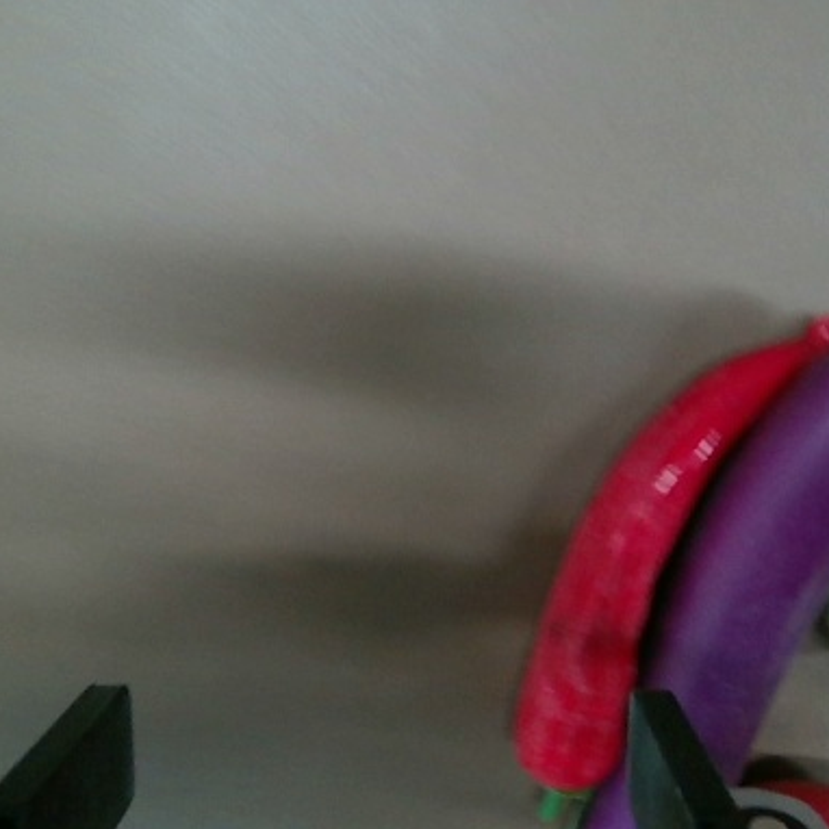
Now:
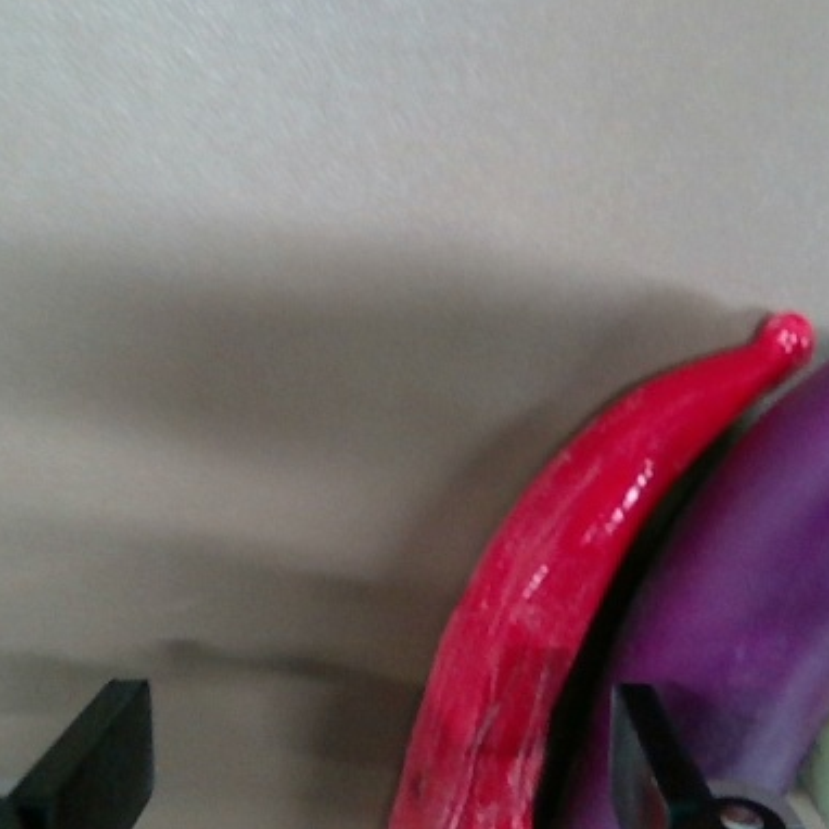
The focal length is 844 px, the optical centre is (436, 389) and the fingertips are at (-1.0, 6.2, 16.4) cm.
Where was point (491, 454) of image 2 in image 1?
[598, 419]
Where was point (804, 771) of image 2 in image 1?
[825, 616]
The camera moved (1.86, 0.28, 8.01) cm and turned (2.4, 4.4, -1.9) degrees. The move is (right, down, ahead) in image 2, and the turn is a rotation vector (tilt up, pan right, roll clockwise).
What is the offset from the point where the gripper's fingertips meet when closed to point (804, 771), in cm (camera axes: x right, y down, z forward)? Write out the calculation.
Same point in image 1: (825, 616)
Lens distortion: small
Without the rotation = (825, 616) rotated by (-2.4, -4.4, 1.9) degrees = (745, 658)
Parallax in y = 658 - 771 = -113 px
Pixels from centre = 658 - 389 = 269 px
Depth = (focal length * move down - pixels from centre * move ahead) / parallax = (844 * 0.28 - 269 * 8.01) / (-113) = (236.32 - 2154.69) / (-113) = -1918.37 / (-113) = 17.0 cm
Right of the camera = (x - centre x) * depth / focal length = (804 - 436) * 17.0 / 844 = 7.4 cm
Down from the camera = (y - centre y) * depth / focal length = (771 - 389) * 17.0 / 844 = 7.7 cm
From the fingertips = (right, down, depth) - fingertips = (7.4, 7.7, 17.0) - (-1.0, 6.2, 16.4) = (8.4, 1.5, 0.6) cm
Between the fingers? no
